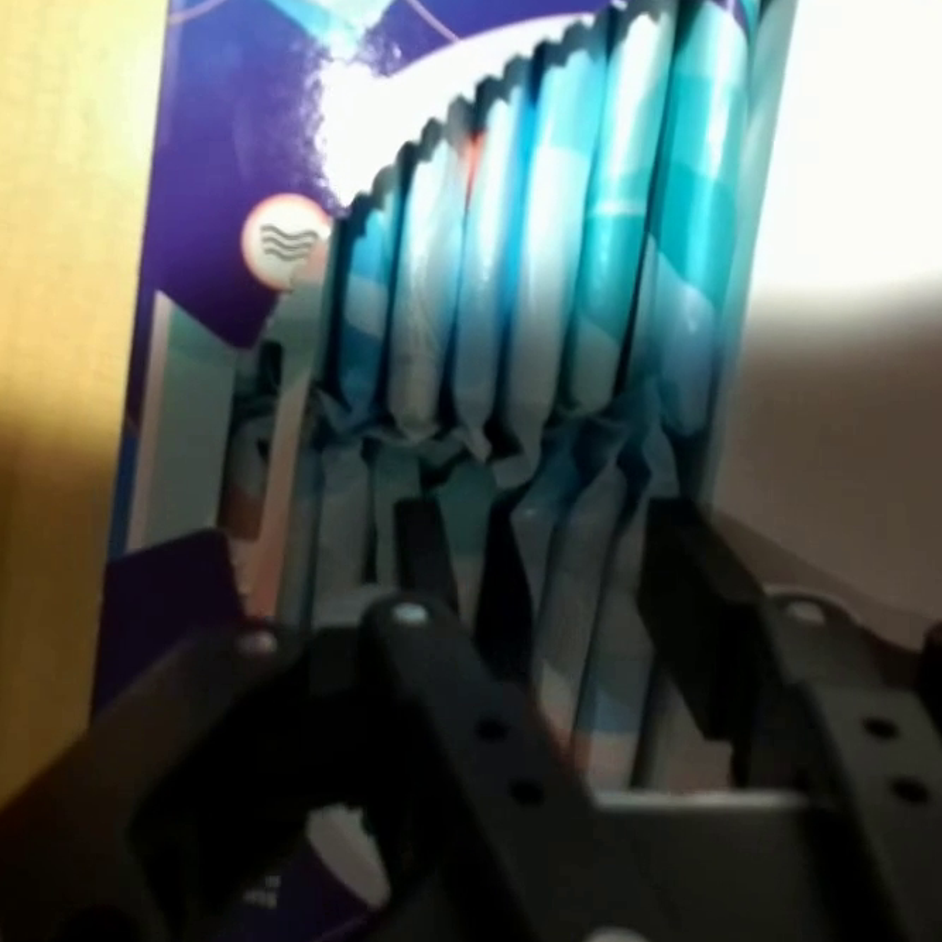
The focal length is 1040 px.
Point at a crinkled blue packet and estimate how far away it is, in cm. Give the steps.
Location: (430, 257)
Edges: (411, 438), (442, 123)
Apparent span = sqrt((442 - 411)^2 + (438 - 123)^2) = 317 px
Real span: about 5.0 cm
Depth = focal length * real span / apparent span = 1040 * 5.0 / 317 = 16.4 cm
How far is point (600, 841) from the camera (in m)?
0.080
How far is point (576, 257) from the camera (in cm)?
16.7
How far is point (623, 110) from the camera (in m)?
0.161
